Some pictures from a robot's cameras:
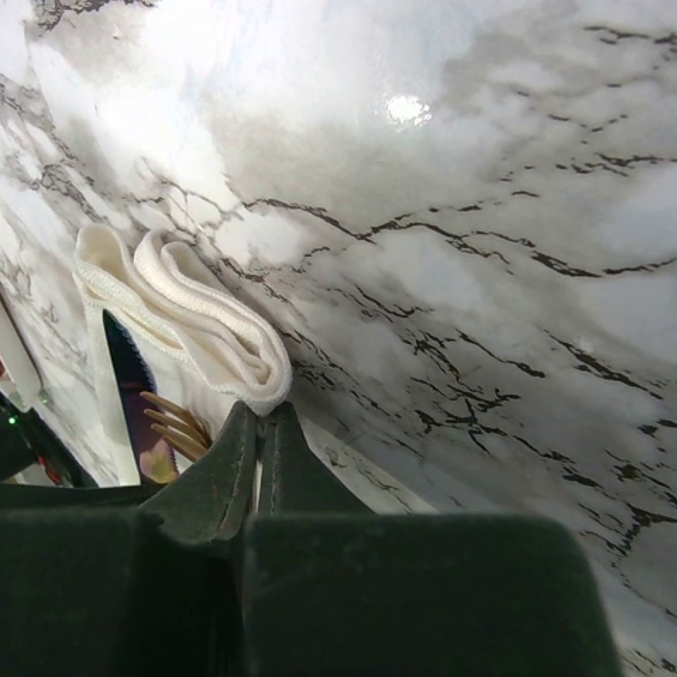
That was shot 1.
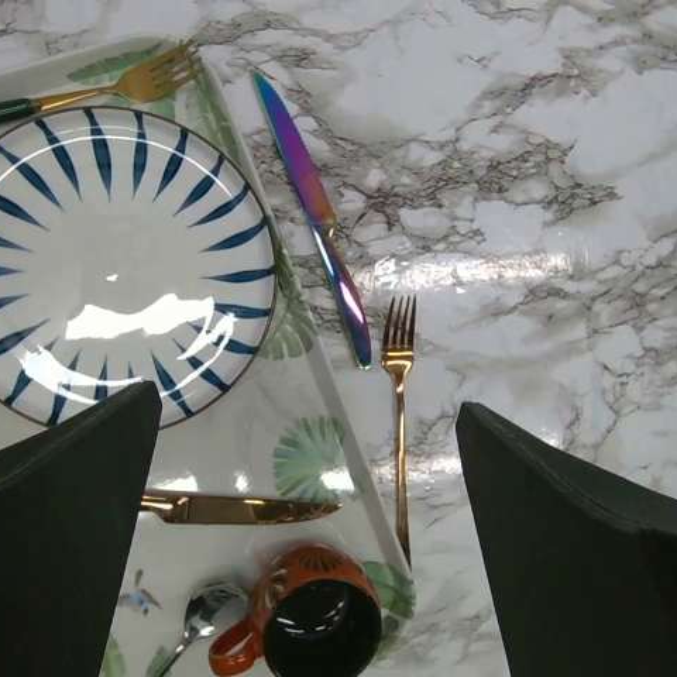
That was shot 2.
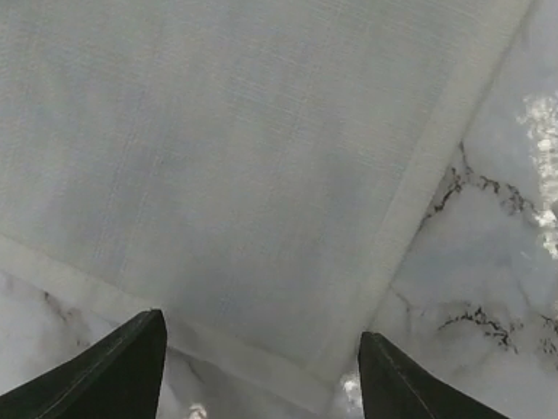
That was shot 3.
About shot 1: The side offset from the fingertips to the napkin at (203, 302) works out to 1.7 cm left.
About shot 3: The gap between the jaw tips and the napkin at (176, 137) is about 5.7 cm.
